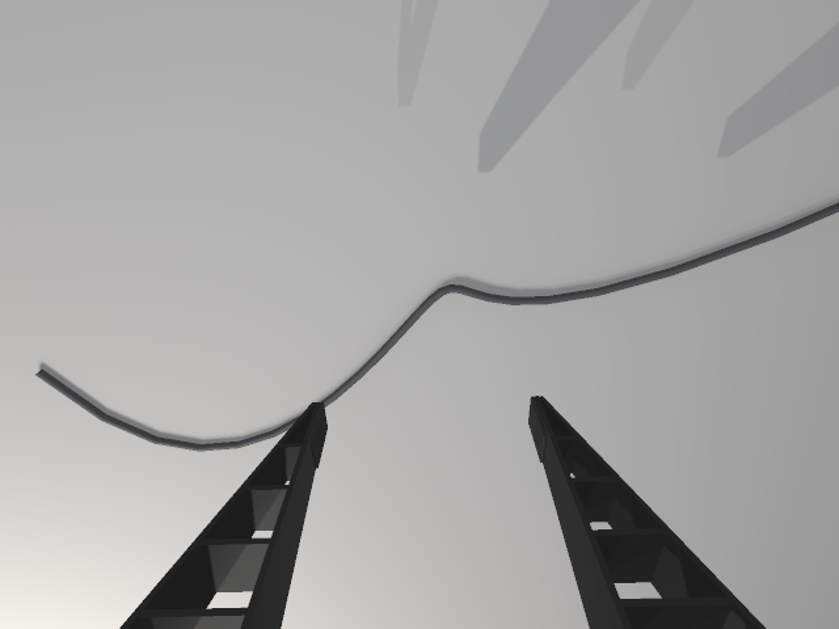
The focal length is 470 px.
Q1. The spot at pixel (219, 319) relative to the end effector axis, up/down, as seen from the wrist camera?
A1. up by 0.5 centimeters

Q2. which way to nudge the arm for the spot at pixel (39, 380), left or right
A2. left

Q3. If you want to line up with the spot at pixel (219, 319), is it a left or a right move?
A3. left

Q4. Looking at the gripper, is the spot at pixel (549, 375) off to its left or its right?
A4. right

